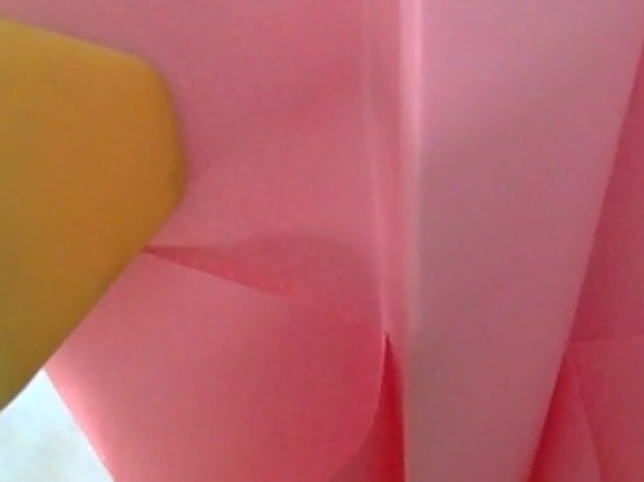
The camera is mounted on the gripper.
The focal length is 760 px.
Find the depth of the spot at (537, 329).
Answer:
8.1 cm
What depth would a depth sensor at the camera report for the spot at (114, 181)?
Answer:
7.8 cm
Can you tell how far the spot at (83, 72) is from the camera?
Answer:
7.5 cm
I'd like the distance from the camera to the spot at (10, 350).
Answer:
6.4 cm
